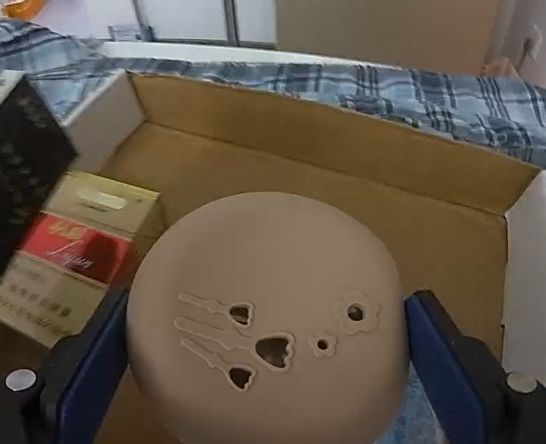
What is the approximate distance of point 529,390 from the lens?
7.1cm

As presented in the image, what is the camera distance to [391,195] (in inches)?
8.69

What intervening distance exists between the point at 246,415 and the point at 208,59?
283 mm

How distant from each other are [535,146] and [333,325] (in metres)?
0.21

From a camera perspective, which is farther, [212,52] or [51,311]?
[212,52]

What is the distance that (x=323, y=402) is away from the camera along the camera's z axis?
0.316 feet

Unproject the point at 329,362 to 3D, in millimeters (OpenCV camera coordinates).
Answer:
(14, 36, 103)

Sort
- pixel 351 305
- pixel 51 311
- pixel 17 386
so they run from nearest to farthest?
pixel 17 386, pixel 351 305, pixel 51 311

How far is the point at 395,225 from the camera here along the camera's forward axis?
21.0 centimetres

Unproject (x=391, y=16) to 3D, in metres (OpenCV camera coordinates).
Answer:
(0.273, -0.458, 0.858)

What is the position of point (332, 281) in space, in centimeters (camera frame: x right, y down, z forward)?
(1.6, 1.6, 11.6)

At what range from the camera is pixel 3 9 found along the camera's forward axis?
1.89 metres

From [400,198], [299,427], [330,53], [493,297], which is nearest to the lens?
[299,427]

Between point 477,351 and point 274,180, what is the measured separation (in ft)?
0.52

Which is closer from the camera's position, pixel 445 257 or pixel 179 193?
pixel 445 257

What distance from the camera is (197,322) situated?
105 millimetres

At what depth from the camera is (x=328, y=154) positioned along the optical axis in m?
0.22

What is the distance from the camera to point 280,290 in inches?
4.45

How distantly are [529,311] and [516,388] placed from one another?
10.0 cm

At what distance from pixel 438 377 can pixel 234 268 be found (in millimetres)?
60

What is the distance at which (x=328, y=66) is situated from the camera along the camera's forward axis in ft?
0.96

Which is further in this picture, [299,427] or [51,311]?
[51,311]

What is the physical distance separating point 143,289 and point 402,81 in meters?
0.25
